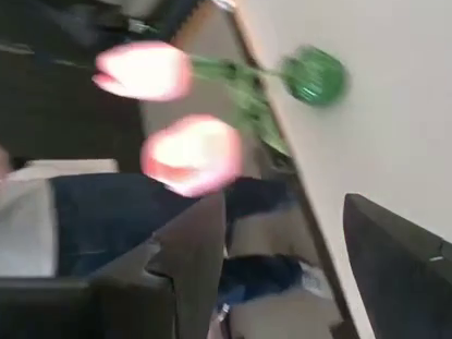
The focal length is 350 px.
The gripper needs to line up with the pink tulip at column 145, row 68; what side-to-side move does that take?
0.070 m to the left to line up with the pink tulip at column 145, row 68.
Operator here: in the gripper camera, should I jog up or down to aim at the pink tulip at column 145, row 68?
Go up.
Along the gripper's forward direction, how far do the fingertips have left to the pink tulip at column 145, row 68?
Close to 0.097 m.
